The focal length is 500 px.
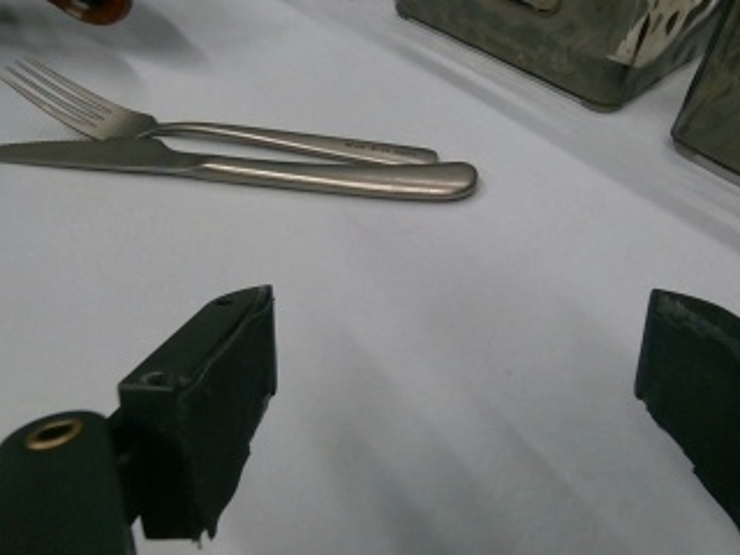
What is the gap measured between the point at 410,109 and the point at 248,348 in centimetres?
17.2

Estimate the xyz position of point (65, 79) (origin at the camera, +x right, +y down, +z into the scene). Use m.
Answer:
(-0.155, -0.101, 0.268)

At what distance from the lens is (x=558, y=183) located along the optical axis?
18.4 cm

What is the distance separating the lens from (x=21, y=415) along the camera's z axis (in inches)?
5.81

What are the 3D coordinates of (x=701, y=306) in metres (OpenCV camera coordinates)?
(0.057, 0.005, 0.081)

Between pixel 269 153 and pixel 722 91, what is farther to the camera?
pixel 269 153

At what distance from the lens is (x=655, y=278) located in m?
0.152

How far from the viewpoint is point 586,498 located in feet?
0.374

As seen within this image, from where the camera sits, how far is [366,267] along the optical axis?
6.63 inches

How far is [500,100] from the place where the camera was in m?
0.223

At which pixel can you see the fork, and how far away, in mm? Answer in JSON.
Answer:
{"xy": [264, 137], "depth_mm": 216}

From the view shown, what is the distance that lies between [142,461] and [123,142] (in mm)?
196

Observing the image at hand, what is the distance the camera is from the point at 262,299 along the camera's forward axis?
90mm

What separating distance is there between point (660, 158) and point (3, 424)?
0.235 metres

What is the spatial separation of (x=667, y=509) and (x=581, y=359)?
0.042 meters

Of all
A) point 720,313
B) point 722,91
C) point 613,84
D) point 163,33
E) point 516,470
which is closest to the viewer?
point 720,313

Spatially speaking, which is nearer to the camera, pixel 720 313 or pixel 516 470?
pixel 720 313

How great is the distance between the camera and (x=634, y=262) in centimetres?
15.7
